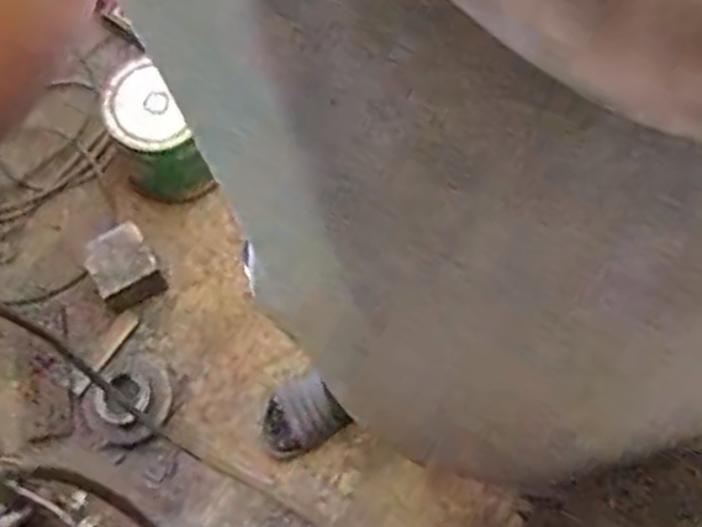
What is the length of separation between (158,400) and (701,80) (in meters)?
1.19

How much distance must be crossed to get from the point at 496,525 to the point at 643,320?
1.08m

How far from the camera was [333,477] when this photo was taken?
125.3 centimetres

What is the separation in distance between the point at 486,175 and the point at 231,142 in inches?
3.80

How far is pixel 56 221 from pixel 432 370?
1.22m

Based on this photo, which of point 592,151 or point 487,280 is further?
point 487,280

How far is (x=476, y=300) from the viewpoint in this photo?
0.27m

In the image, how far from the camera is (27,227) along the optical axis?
4.463 feet

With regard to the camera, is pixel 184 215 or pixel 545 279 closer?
pixel 545 279

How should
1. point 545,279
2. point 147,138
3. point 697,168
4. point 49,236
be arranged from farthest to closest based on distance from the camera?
1. point 49,236
2. point 147,138
3. point 545,279
4. point 697,168

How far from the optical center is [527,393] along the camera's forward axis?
29.8 centimetres

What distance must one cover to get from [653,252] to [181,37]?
0.16 meters

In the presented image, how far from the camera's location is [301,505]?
1244mm

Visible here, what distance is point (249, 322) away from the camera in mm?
1329

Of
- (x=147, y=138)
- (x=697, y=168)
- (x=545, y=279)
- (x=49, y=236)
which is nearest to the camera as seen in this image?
(x=697, y=168)

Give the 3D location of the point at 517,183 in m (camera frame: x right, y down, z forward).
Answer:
(0.048, -0.023, 0.231)

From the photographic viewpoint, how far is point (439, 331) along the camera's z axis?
293 mm

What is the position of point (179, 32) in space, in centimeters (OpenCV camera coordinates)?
(-5.6, -7.5, 25.6)

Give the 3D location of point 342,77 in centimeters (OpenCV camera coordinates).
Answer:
(-0.2, -5.3, 22.6)

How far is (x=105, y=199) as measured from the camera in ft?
4.67

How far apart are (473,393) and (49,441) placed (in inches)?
43.41

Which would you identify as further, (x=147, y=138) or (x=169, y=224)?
(x=169, y=224)

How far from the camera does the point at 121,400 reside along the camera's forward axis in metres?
1.25
